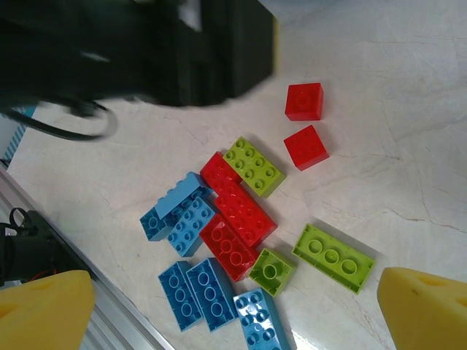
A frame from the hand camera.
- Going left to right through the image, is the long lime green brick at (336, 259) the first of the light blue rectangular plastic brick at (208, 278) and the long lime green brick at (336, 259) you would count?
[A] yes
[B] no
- B
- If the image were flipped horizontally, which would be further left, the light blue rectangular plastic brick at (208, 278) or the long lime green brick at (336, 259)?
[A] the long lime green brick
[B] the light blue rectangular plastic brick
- A
